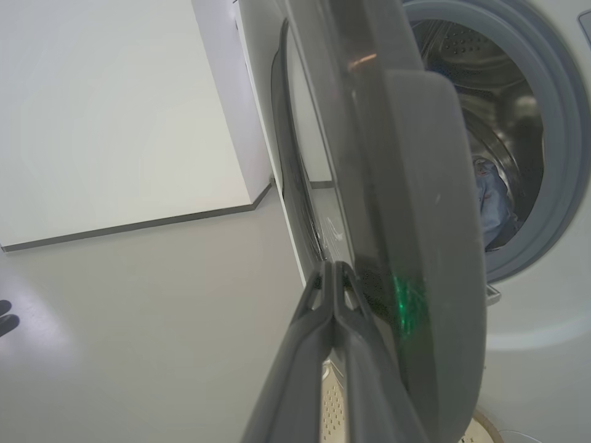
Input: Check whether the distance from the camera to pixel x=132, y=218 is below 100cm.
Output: no
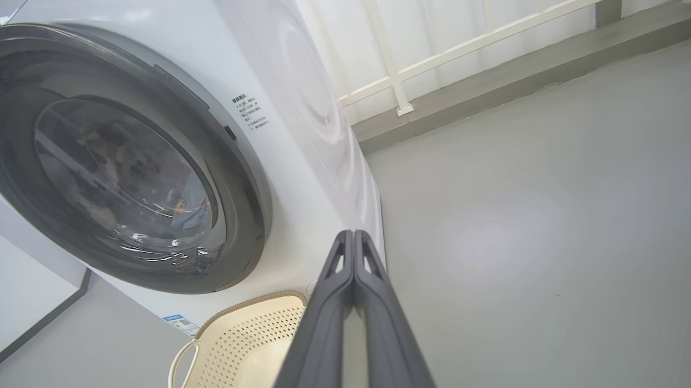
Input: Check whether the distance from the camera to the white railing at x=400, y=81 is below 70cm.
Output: no
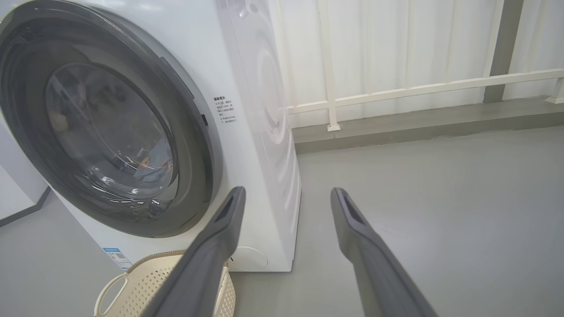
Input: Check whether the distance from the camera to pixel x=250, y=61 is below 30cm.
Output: no
